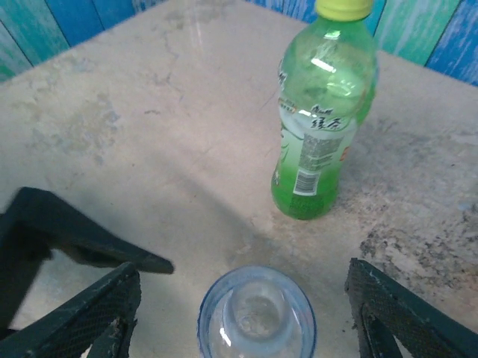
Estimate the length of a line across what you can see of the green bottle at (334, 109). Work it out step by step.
True span ≈ 6.0 cm
Opposite edges: (279, 106), (367, 111)
Span in the image = √((367 - 279)² + (111 - 106)²) = 88 px
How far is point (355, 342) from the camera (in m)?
0.244
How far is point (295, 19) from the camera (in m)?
0.547
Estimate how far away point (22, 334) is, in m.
0.056
